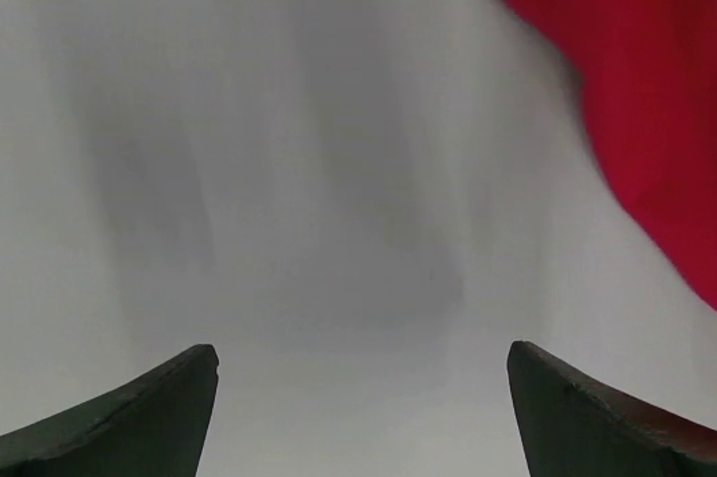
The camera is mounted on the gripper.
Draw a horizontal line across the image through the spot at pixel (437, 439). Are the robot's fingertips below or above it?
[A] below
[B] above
[B] above
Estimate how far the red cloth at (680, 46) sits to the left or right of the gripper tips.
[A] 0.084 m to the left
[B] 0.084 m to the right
[B] 0.084 m to the right
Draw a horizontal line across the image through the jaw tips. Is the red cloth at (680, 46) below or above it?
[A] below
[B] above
[B] above
